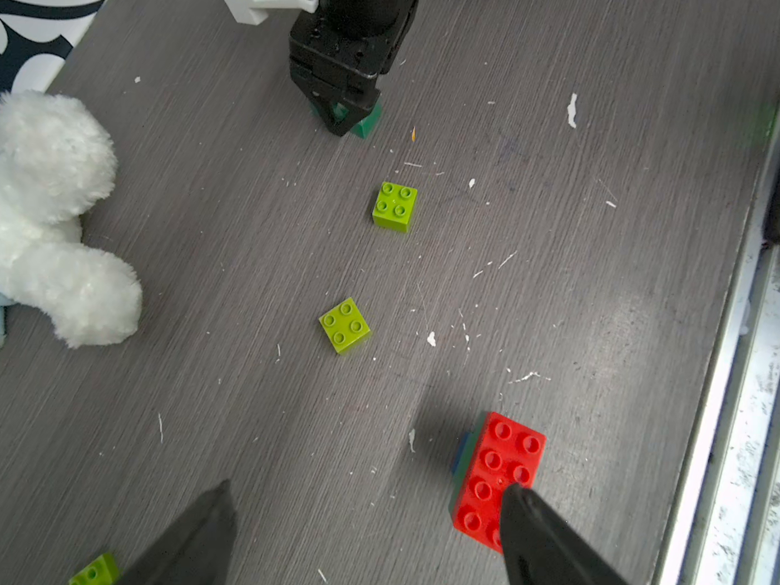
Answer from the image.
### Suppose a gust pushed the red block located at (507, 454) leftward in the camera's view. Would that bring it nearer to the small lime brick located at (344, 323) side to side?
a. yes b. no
a

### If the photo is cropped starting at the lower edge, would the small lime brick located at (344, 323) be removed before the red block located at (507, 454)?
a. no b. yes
a

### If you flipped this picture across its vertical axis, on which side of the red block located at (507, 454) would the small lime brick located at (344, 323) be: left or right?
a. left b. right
b

